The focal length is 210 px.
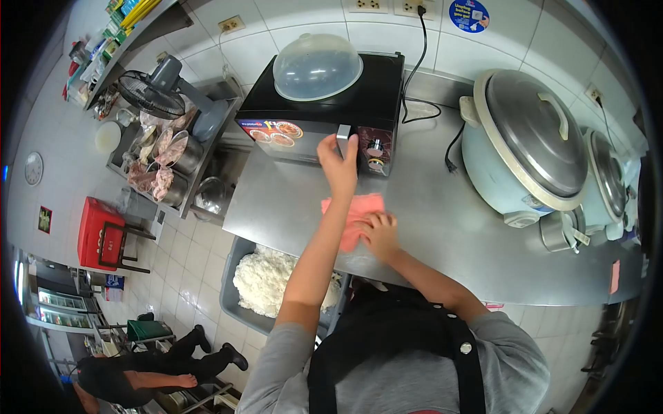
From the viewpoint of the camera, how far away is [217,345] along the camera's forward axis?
1.255m

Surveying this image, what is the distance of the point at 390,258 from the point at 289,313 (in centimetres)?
28.4

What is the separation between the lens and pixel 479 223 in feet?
1.701

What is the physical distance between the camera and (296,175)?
72.4 cm

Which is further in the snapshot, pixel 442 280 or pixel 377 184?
pixel 377 184

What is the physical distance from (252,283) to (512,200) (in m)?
0.896

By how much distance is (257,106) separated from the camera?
1.711ft

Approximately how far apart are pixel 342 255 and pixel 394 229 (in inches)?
6.64

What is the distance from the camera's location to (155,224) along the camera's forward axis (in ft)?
5.688

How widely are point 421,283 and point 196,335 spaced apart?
5.805ft

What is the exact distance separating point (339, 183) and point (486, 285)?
53.4cm

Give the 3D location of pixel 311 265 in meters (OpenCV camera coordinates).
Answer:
(-0.034, 0.112, 0.377)

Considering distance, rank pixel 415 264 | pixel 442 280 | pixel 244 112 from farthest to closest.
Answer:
pixel 244 112
pixel 415 264
pixel 442 280

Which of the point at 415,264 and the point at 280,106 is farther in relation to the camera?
the point at 280,106

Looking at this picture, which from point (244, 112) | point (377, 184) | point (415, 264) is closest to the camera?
point (415, 264)

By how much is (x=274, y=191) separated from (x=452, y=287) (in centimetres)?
60.0

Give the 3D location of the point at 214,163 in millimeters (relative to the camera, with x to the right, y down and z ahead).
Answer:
(-976, -343, 1575)

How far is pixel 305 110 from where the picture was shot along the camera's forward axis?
21.53 inches

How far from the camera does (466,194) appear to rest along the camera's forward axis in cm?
56.2

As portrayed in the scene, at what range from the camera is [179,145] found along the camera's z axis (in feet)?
2.528

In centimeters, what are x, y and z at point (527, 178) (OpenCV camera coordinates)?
(41.8, -5.4, 30.1)

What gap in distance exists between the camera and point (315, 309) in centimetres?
36.4
